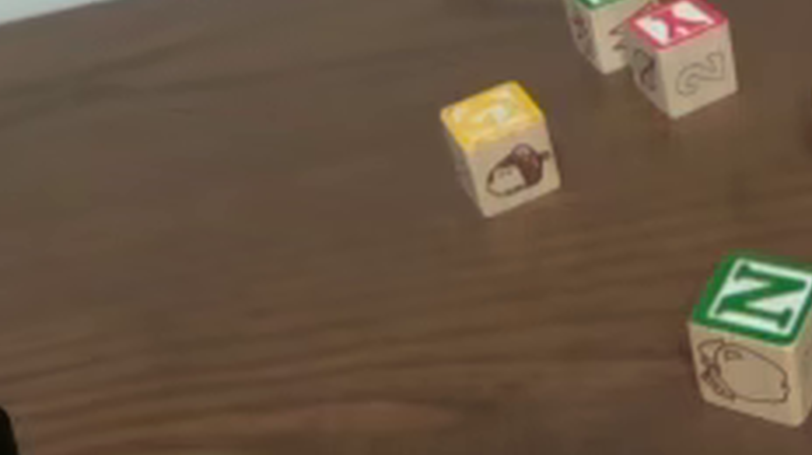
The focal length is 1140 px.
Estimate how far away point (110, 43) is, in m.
0.583
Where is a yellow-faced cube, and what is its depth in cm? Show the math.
Position in the image: (495, 124)
Opposite edges: (482, 91), (520, 204)
Apparent size = √((520 - 482)² + (204 - 91)²) = 119 px
Real size ≈ 4.1 cm
Distance = focal length × real size / apparent size = 1140 × 4.1 / 119 = 39.3 cm
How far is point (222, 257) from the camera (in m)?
0.407
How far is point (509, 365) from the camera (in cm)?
33.2
